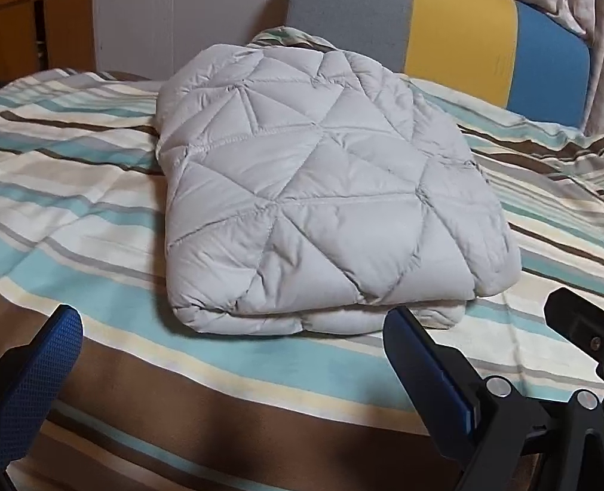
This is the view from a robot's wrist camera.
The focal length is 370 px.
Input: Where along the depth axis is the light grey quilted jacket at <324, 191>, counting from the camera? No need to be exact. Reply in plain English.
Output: Along the camera's viewing axis, the light grey quilted jacket at <324, 191> is 24 centimeters out.
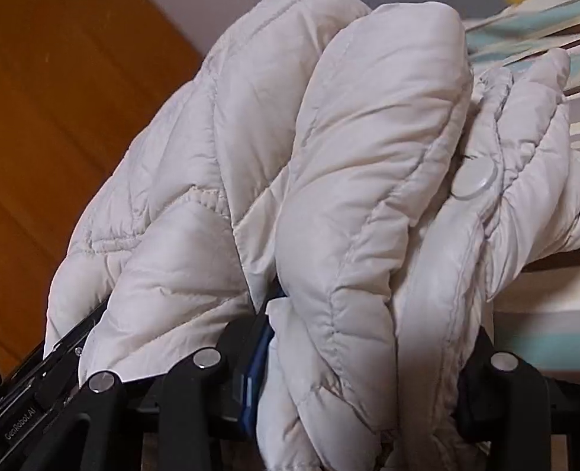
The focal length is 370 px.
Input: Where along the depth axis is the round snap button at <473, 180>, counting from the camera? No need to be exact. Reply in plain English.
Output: Along the camera's viewing axis, the round snap button at <473, 180> is 8 centimeters out.
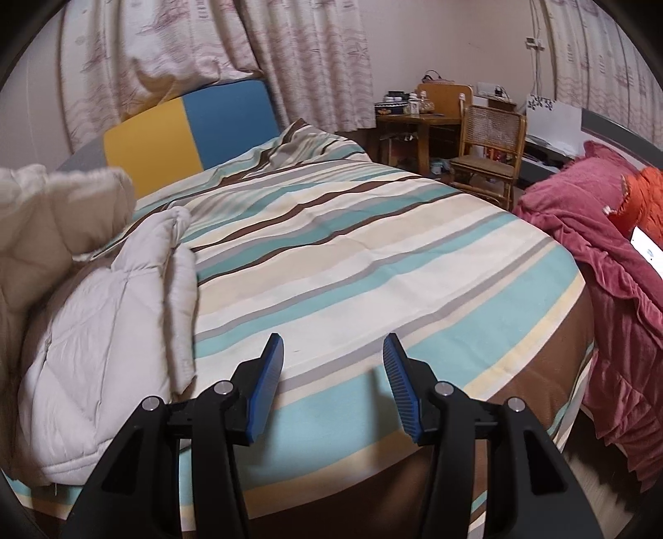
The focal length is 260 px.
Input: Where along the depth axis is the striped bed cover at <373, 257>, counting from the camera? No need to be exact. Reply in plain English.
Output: Along the camera's viewing axis, the striped bed cover at <373, 257> is 24 centimeters out.
